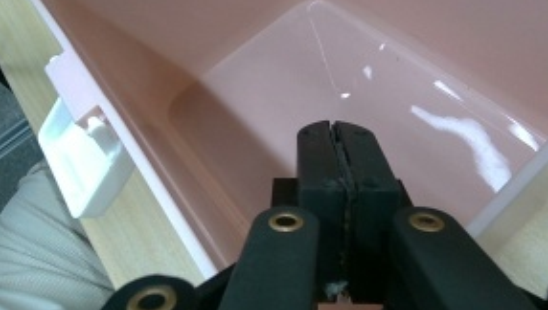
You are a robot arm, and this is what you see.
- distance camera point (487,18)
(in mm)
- 193mm
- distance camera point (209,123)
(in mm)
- 267mm
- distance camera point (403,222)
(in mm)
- 71mm
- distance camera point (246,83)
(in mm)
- 277mm
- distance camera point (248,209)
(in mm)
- 230mm
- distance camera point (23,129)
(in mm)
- 1257mm
